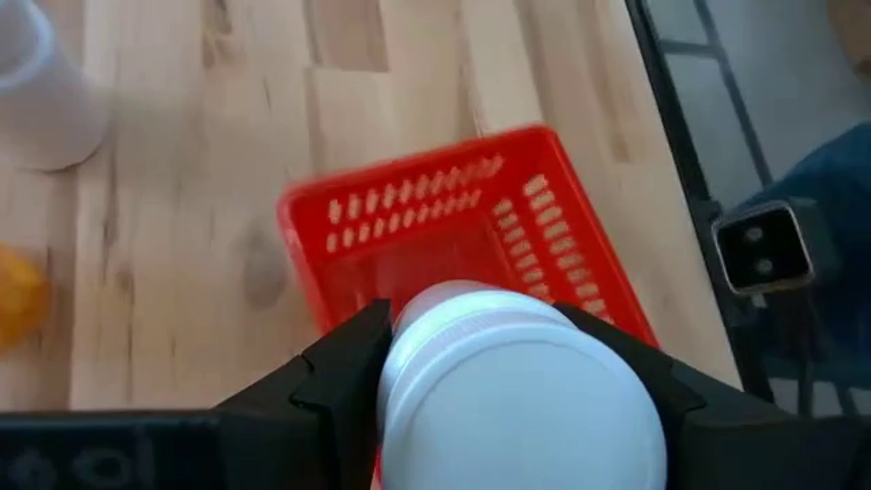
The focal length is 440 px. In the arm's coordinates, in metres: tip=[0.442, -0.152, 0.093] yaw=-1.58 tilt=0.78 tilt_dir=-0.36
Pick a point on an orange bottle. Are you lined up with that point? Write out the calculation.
Orange bottle: pixel (22, 279)
Going straight down, the gripper lands at: (396, 366)
Gap right in the picture: about -0.132 m
Gap up in the picture: about 0.022 m
Picture right, in the arm's axes = (cos(yaw), sin(yaw)) = (cos(-1.58), sin(-1.58)) = (-0.009, -1.000)
Picture up, in the arm's axes = (-sin(yaw), cos(yaw)) = (1.000, -0.009)
Move = gap right * picture right + gap up * picture up = -0.132 * (-0.009, -1.000) + 0.022 * (1.000, -0.009) = (0.023, 0.132) m
New position = tip + move = (0.442, -0.152) + (0.023, 0.132) = (0.465, -0.020) m
Length of the move = sqrt(0.023^2 + 0.132^2) = 0.134 m
Lined up (within 0.02 m)? 0.134 >= 0.02, so no
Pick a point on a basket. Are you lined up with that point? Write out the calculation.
Basket: pixel (472, 210)
Going straight down, the gripper lands at: (396, 366)
Gap right in the picture: about 0.030 m
Gap up in the picture: about 0.071 m
Picture right, in the arm's axes = (cos(yaw), sin(yaw)) = (cos(-1.58), sin(-1.58)) = (-0.009, -1.000)
Picture up, in the arm's axes = (-sin(yaw), cos(yaw)) = (1.000, -0.009)
Move = gap right * picture right + gap up * picture up = 0.030 * (-0.009, -1.000) + 0.071 * (1.000, -0.009) = (0.071, -0.031) m
New position = tip + move = (0.442, -0.152) + (0.071, -0.031) = (0.513, -0.183) m
Length of the move = sqrt(0.071^2 + (-0.031)^2) = 0.077 m
Lined up (within 0.02 m)? 0.077 >= 0.02, so no
